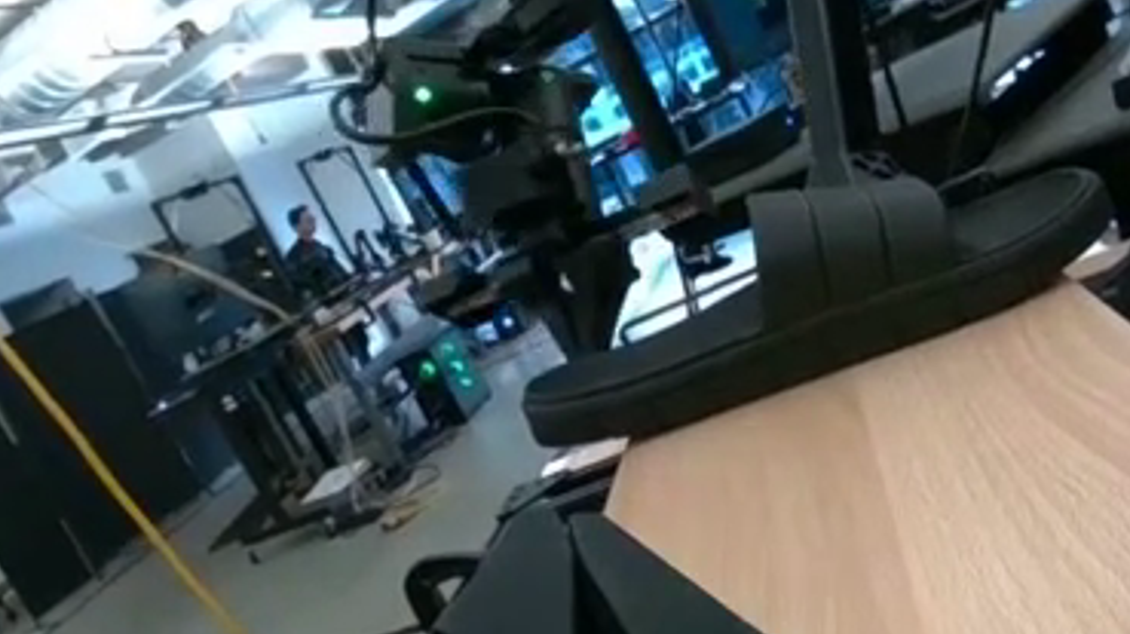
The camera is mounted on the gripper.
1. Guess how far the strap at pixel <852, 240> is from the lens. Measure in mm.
Approximately 461mm.
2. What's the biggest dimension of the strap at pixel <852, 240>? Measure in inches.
Approximately 3.3in.
